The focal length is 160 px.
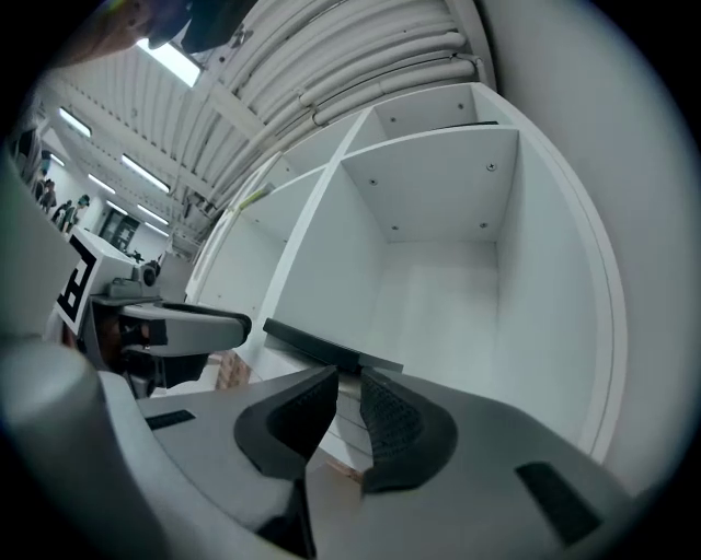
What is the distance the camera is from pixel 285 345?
172 millimetres

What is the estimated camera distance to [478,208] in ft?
0.748

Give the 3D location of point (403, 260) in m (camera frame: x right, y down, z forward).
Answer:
(0.123, -0.052, 0.376)

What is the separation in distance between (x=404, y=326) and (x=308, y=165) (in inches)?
26.44

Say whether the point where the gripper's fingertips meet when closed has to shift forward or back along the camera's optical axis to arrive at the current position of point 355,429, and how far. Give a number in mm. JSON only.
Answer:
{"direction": "back", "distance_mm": 24}

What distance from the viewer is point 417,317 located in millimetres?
315

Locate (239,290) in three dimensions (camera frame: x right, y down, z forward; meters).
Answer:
(-0.365, 0.025, 0.482)

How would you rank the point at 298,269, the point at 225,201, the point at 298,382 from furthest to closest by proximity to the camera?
the point at 225,201
the point at 298,269
the point at 298,382

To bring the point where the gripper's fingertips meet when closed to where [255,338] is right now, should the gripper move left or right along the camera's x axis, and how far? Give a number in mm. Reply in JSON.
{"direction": "left", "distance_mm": 99}

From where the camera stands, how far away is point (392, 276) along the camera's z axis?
1.237 ft

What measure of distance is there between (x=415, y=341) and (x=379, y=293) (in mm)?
133

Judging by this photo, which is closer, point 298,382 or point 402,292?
point 298,382

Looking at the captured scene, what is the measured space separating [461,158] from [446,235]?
0.178 meters

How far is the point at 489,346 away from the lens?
0.756ft

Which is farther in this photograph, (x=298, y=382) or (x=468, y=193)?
(x=468, y=193)

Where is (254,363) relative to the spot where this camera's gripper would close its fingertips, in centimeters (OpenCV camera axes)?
(-9.5, 3.3, 4.5)

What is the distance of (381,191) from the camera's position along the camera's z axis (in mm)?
270

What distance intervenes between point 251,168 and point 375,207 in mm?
1782

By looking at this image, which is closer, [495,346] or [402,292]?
[495,346]

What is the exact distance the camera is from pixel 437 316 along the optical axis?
0.974 feet

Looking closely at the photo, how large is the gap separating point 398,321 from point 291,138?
145.7 cm

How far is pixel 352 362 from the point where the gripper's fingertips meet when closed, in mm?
8

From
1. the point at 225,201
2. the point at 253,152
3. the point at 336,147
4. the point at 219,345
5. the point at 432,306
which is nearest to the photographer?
the point at 219,345

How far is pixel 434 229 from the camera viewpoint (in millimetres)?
317

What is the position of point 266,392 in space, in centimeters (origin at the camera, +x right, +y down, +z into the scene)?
(-3.9, 5.0, 6.3)

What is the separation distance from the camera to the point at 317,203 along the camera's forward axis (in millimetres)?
205

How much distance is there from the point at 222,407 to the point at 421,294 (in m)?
0.345
